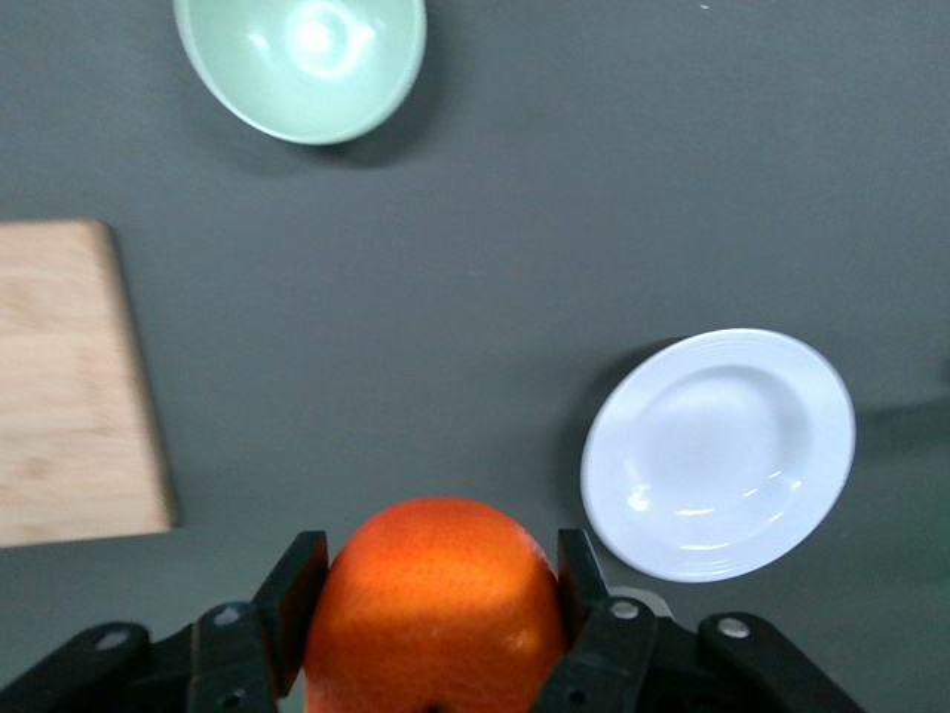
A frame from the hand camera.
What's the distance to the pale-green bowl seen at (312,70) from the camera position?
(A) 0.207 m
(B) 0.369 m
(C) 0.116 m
B

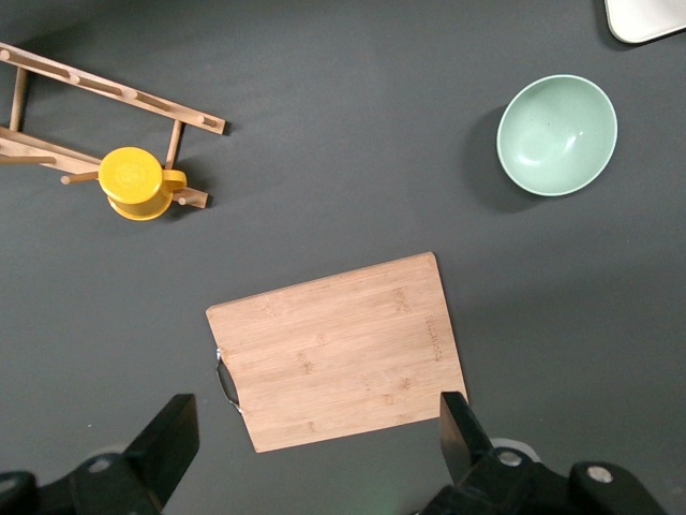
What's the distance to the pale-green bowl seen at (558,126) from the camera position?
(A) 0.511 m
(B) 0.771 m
A

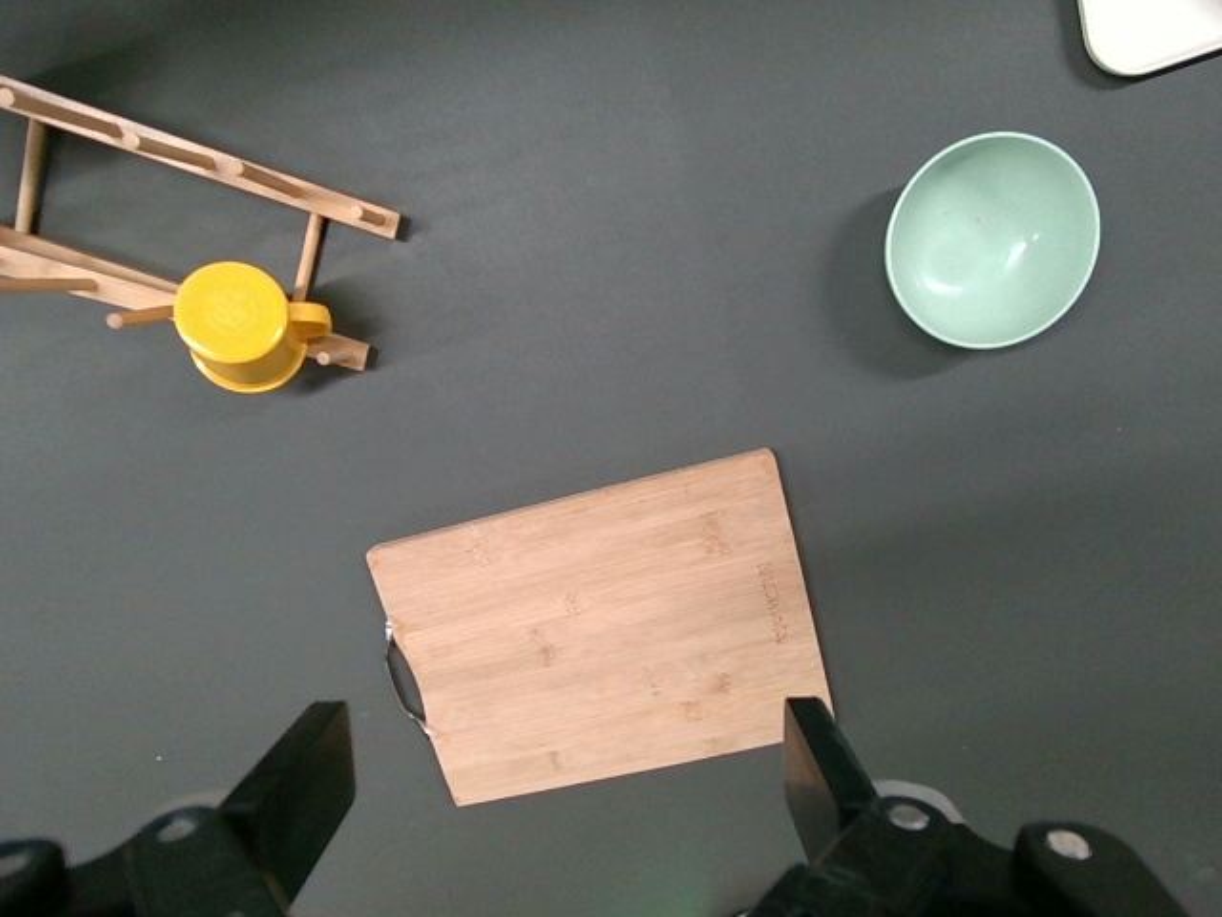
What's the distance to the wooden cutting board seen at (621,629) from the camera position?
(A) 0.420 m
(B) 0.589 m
B

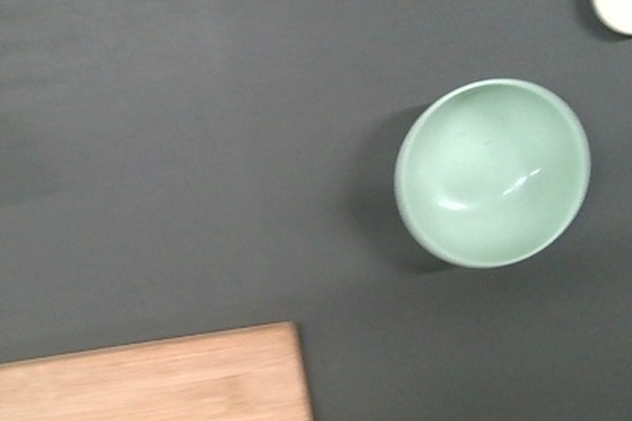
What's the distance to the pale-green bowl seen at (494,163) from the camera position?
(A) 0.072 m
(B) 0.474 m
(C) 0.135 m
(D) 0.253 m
B

